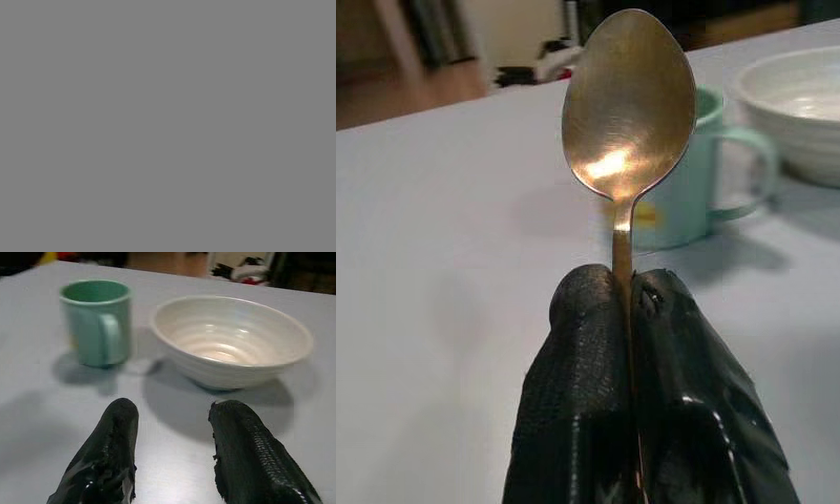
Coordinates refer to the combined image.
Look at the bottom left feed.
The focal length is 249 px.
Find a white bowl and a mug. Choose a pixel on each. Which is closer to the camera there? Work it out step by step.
White bowl: pixel (230, 338), depth ≈ 31.5 cm
Mug: pixel (94, 320), depth ≈ 25.4 cm
Comparison: 25.4 < 31.5
Closer to the camera: mug
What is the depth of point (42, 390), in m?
0.267
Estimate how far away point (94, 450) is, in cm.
6.7
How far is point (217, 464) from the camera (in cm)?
9.2
